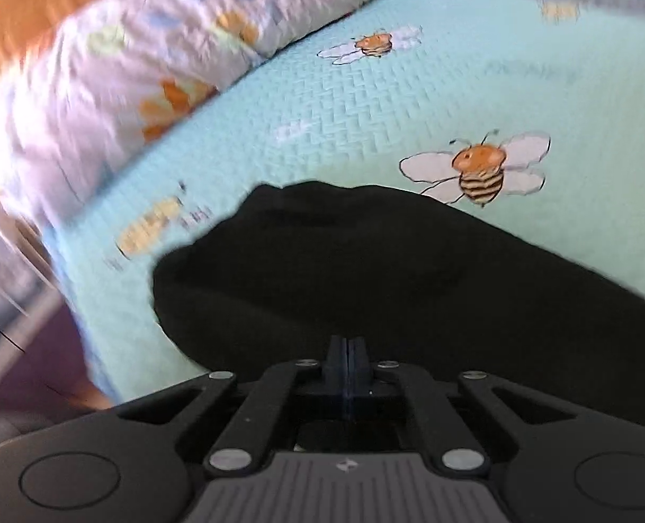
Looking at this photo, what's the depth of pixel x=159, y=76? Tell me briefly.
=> By my estimate, pixel x=159, y=76 is 529 millimeters from the camera.
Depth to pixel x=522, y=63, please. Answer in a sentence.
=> In this image, the depth of pixel x=522, y=63 is roughly 415 millimeters.
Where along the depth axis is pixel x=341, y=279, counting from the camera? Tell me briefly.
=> Measured from the camera, pixel x=341, y=279 is 213 millimeters away.
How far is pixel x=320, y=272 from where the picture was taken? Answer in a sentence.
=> Relative to the camera, pixel x=320, y=272 sits at a depth of 221 millimeters.
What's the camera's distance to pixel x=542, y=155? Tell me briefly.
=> Along the camera's viewing axis, pixel x=542, y=155 is 297 millimeters out.
